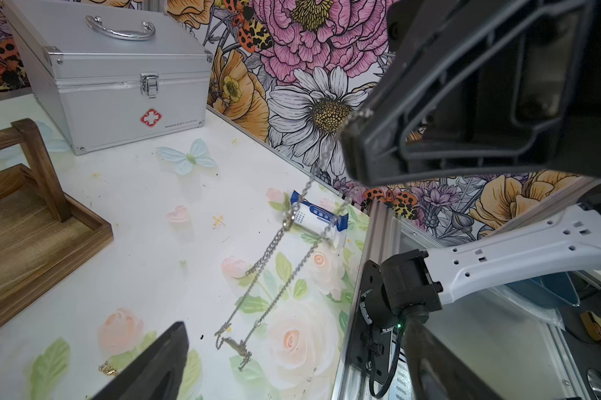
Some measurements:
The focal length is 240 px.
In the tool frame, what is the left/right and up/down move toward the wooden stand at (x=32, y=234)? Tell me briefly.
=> It's 34.9 cm to the left and 9.3 cm down.
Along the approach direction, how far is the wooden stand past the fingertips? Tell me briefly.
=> 20.0 cm.
